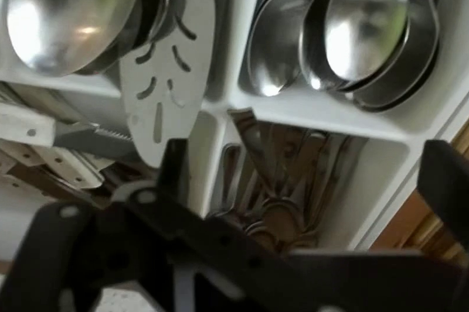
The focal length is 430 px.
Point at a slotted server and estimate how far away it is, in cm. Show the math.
Position in the image: (172, 69)
Endpoints: (124, 55), (209, 71)
Size in pixels = sqrt((209 - 124)**2 + (71 - 55)**2) = 86 px
Actual size ~ 4.7 cm
Distance = focal length * actual size / size in pixels = 430 * 4.7 / 86 = 23.5 cm
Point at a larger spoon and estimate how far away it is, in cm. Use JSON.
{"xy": [75, 5], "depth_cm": 20.1}
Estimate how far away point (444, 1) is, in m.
0.231
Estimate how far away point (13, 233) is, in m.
0.385
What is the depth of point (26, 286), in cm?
8.4
